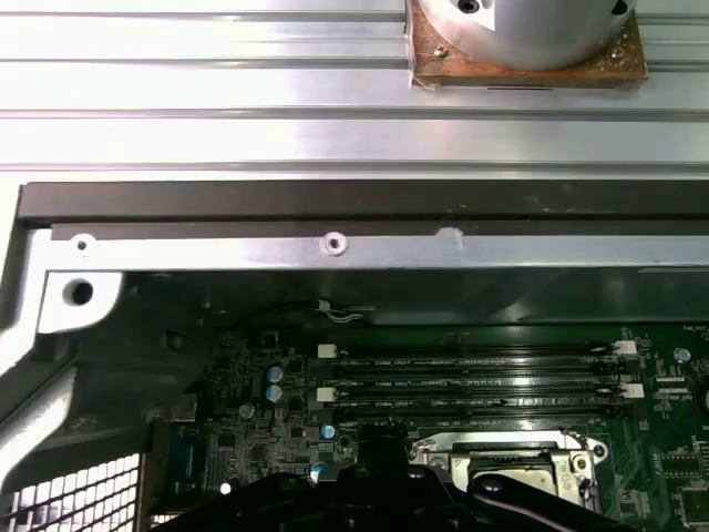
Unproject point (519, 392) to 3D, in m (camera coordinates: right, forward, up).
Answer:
(0.085, 0.225, -0.062)

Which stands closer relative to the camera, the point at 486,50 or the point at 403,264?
the point at 403,264

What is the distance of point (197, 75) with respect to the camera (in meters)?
0.289

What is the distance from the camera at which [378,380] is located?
226mm

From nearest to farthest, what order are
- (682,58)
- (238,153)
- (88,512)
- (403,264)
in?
(403,264) < (88,512) < (238,153) < (682,58)

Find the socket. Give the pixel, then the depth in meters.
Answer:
(439, 449), 0.217 meters

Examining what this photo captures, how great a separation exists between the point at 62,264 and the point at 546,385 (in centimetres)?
21.9

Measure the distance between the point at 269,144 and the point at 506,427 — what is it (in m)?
0.211

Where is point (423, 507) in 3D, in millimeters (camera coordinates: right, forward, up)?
(15, 95, -51)

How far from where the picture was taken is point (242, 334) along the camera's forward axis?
23.3 centimetres

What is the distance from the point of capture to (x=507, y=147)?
0.273 meters

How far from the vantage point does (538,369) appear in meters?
0.228

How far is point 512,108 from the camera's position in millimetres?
282

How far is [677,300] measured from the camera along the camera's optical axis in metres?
0.183

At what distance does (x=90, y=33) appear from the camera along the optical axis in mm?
297

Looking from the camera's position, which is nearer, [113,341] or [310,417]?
[113,341]

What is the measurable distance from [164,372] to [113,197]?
3.12 inches
